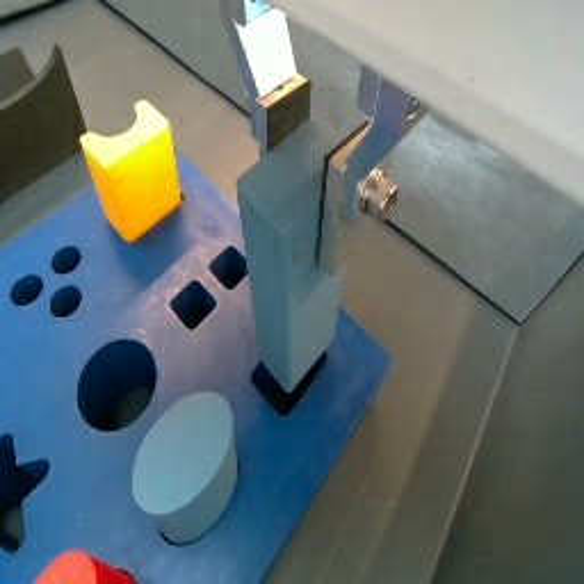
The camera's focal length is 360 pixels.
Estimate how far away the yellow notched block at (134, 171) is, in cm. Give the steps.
True size ≈ 5.1 cm
Edge pixels: (97, 184), (175, 158)
Size in the image = √((175 - 97)² + (184 - 158)²) = 82 px
Distance = focal length × true size / size in the image = 360 × 5.1 / 82 = 22.4 cm
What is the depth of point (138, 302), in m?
0.226
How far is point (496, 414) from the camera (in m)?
0.259
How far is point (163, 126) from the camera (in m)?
0.226
